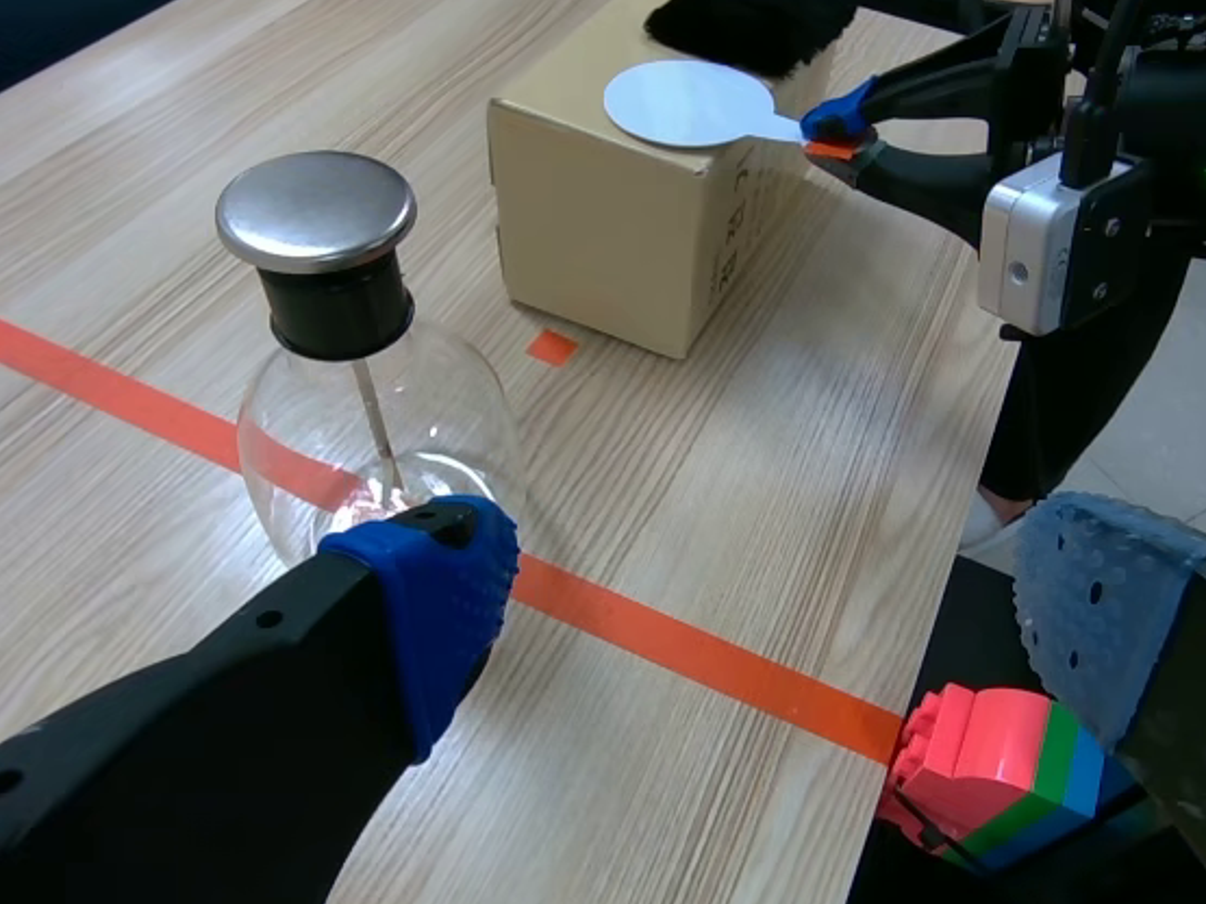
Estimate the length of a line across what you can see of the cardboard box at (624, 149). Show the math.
Real span ≈ 13.2 cm
Edge pixels: (549, 55), (733, 286)
Apparent span = √((733 − 549)² + (286 − 55)²) = 295 px
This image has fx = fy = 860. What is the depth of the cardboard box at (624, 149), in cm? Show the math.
Distance from the camera = focal length × real span / apparent span = 860 × 13.2 / 295 = 38.5 cm
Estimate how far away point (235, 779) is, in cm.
7.7
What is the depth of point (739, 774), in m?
0.297
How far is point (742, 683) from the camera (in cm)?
31.7
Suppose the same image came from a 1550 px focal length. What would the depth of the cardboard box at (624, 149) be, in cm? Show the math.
Distance from the camera = focal length × real span / apparent span = 1550 × 13.2 / 295 = 69.4 cm
